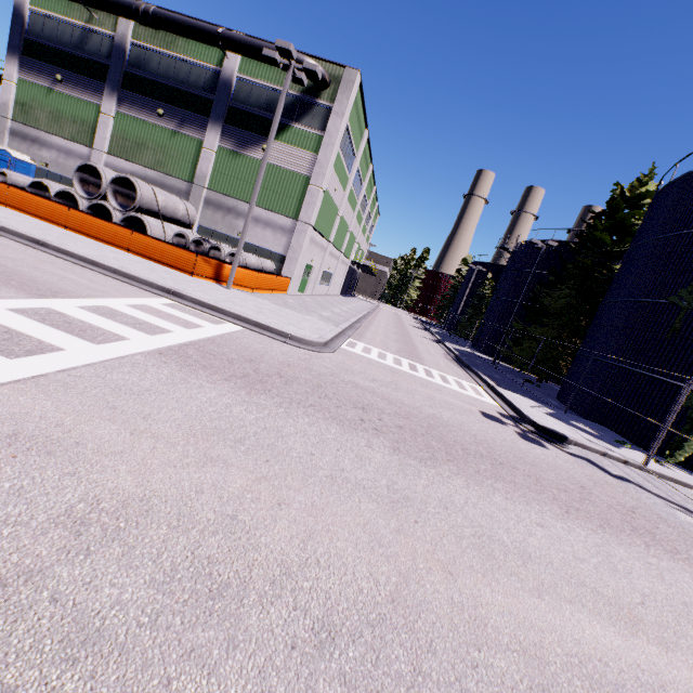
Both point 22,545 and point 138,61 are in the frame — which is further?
point 138,61

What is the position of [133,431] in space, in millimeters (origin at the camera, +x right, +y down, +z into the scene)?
(-2531, 1011, 4121)

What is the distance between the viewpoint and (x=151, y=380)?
5.50m

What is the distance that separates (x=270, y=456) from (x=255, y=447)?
0.82 ft

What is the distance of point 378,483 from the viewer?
4.90 m

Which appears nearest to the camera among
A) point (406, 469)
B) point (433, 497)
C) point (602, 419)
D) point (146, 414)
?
point (146, 414)

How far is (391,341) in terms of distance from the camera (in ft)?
67.8

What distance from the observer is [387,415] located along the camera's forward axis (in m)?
7.79

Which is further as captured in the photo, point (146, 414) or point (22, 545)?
point (146, 414)

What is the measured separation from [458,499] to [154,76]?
31.9 meters

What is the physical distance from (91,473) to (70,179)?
105 feet

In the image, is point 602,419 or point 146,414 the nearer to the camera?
point 146,414

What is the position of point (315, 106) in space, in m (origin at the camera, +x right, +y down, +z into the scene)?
(-2.06, -15.99, 23.09)

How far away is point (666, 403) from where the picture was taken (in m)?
13.6

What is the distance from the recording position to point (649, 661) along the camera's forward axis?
3.46 metres

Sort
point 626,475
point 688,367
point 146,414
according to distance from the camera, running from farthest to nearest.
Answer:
point 688,367, point 626,475, point 146,414

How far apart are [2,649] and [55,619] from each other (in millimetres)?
239

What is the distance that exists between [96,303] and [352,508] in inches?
310

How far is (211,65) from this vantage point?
2344 centimetres

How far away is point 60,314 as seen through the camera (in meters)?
6.83

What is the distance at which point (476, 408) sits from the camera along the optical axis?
37.7ft

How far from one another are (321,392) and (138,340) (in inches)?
152

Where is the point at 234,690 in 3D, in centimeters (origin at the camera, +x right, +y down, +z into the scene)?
(-67, 207, 209)
